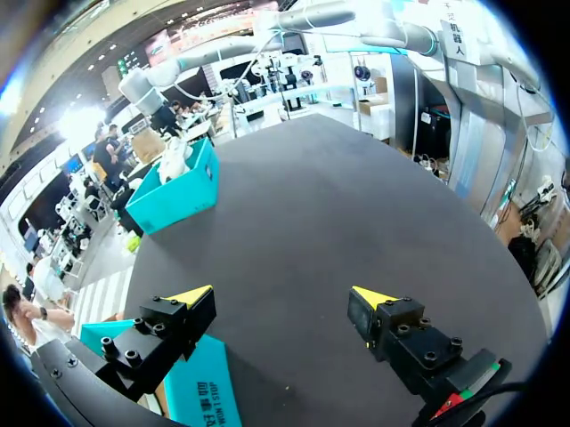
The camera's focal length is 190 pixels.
**Which is closer to where the photo was taken from, the spot at (178, 192) or the spot at (416, 136)?**
The spot at (178, 192) and the spot at (416, 136) differ in depth, and the closer of them is the spot at (178, 192).

**Which is closer to where the photo was taken from, the spot at (187, 107) or the spot at (337, 281)?**
The spot at (187, 107) and the spot at (337, 281) differ in depth, and the closer of them is the spot at (337, 281).

**Which is closer to where the photo was taken from, the spot at (283, 120) or the spot at (323, 204)?**
The spot at (283, 120) and the spot at (323, 204) differ in depth, and the closer of them is the spot at (323, 204).

**Guess how far the spot at (364, 242) is from the lens.**
The camera is separated from the spot at (364, 242) by 344 millimetres.

**how far apart the spot at (323, 204) and the spot at (364, 242)**
The direct distance between the spot at (323, 204) and the spot at (364, 242) works out to 147 millimetres.

**Next, the distance between the spot at (283, 120) and the spot at (187, 107).**
The distance of the spot at (283, 120) from the spot at (187, 107) is about 3141 millimetres.

